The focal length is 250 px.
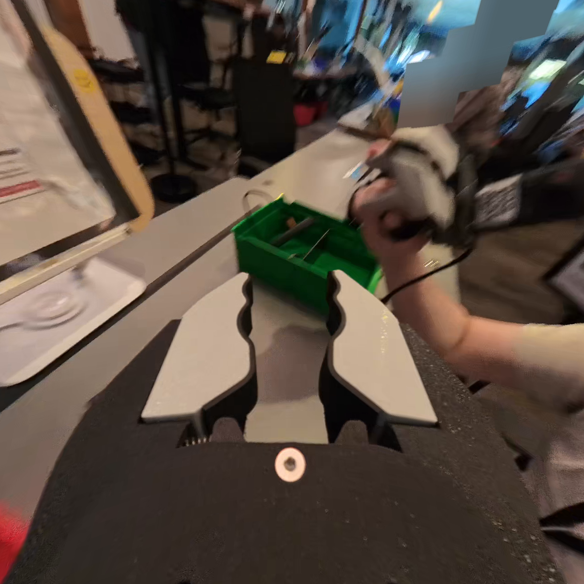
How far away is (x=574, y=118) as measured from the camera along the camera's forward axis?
7.311ft

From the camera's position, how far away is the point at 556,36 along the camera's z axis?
3.70 m

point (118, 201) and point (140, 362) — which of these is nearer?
point (140, 362)

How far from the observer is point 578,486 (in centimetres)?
29.5

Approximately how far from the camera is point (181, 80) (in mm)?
2270

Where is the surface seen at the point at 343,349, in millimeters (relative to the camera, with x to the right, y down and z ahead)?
(17, 19, 81)

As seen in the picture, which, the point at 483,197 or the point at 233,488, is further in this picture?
the point at 483,197

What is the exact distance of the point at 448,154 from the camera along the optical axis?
0.632 feet

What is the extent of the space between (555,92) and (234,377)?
1.99 meters

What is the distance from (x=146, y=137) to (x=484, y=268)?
3617 millimetres

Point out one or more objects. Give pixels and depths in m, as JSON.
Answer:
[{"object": "white stand", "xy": [62, 315], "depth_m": 0.389}, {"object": "dark hub-like bar", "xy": [293, 230], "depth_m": 0.573}, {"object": "green bin", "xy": [285, 270], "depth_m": 0.468}, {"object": "grey table", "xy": [196, 232], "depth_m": 0.609}]

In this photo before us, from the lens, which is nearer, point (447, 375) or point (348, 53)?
point (447, 375)

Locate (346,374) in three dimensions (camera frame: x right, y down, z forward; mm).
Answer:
(16, 24, 73)

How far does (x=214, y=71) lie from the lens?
3.37m

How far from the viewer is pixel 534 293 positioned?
198.6 cm

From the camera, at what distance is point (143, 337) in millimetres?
399

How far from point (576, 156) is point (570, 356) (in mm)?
265

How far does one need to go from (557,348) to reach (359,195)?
338mm
